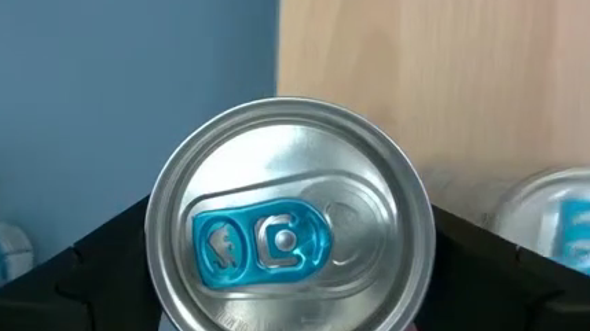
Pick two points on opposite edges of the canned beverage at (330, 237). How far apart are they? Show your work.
Real size ≈ 5.1 cm
Endpoints: (146, 234), (433, 239)
Apparent size = sqrt((433 - 146)^2 + (239 - 234)^2) = 287 px
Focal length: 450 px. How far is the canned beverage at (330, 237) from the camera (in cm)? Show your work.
Distance = focal length * real size / apparent size = 450 * 5.1 / 287 = 8.0 cm
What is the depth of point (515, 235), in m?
0.125
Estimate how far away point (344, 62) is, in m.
0.266
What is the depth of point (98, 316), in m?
0.064
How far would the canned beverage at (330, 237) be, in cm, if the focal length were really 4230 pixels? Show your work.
Distance = focal length * real size / apparent size = 4230 * 5.1 / 287 = 75.2 cm
